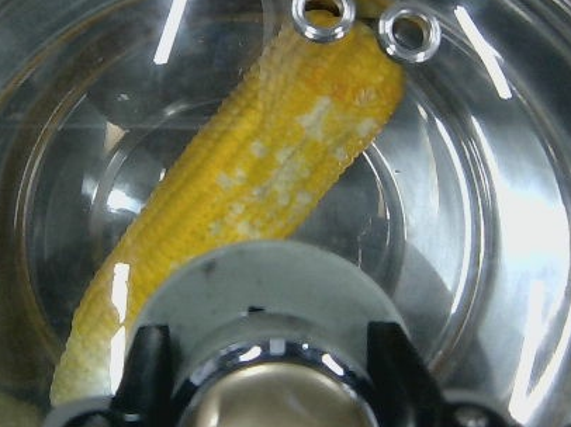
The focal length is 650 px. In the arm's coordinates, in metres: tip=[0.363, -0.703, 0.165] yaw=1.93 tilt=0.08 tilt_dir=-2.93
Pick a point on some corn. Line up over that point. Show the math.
Corn: pixel (310, 106)
Where the gripper would land: (266, 358)
Gap right in the picture: about 0.021 m
Gap up in the picture: about 0.062 m
Picture right, in the arm's axes = (cos(yaw), sin(yaw)) = (cos(1.93), sin(1.93)) = (-0.352, 0.936)
Picture up, in the arm's axes = (-sin(yaw), cos(yaw)) = (-0.936, -0.352)
Move = gap right * picture right + gap up * picture up = 0.021 * (-0.352, 0.936) + 0.062 * (-0.936, -0.352) = (-0.065, -0.002) m
New position = tip + move = (0.363, -0.703) + (-0.065, -0.002) = (0.298, -0.705) m
Distance to move = sqrt((-0.065)^2 + (-0.002)^2) = 0.065 m
Lined up before moving (within 0.02 m)? 0.065 >= 0.02, so no
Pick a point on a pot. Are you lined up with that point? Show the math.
Pot: pixel (501, 208)
Where the gripper would land: (266, 358)
Gap right in the picture: about 0.097 m
Gap up in the picture: about 0.021 m
Picture right, in the arm's axes = (cos(yaw), sin(yaw)) = (cos(1.93), sin(1.93)) = (-0.352, 0.936)
Picture up, in the arm's axes = (-sin(yaw), cos(yaw)) = (-0.936, -0.352)
Move = gap right * picture right + gap up * picture up = 0.097 * (-0.352, 0.936) + 0.021 * (-0.936, -0.352) = (-0.054, 0.083) m
New position = tip + move = (0.363, -0.703) + (-0.054, 0.083) = (0.309, -0.620) m
Distance to move = sqrt((-0.054)^2 + 0.083^2) = 0.099 m
Lined up (within 0.02 m)? 0.099 >= 0.02, so no
